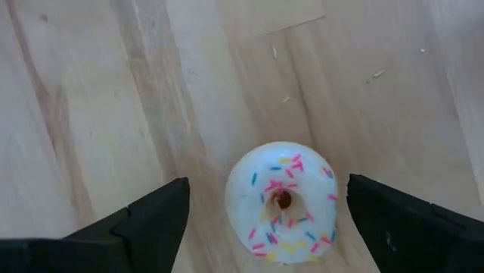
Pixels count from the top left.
In the wrist camera image, what side-to-side and up-down translation aligns the tool tip with the white sprinkled donut at (285, 202), in cm? Digits only. Positive means right and up.
[0.8, -0.7]
How far back from the lens is the white sprinkled donut at (285, 202), in cm? Digits only.
10.6
